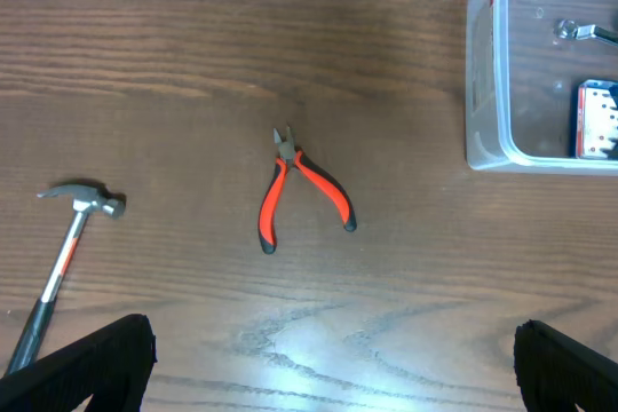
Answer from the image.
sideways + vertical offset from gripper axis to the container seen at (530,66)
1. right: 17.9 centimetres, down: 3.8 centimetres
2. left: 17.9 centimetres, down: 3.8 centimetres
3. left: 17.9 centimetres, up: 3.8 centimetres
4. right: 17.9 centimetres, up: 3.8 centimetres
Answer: 4. right: 17.9 centimetres, up: 3.8 centimetres
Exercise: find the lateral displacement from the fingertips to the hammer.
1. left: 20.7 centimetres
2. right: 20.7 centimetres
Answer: 1. left: 20.7 centimetres
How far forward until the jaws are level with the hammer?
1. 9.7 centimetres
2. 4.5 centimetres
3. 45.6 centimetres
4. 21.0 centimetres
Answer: 4. 21.0 centimetres
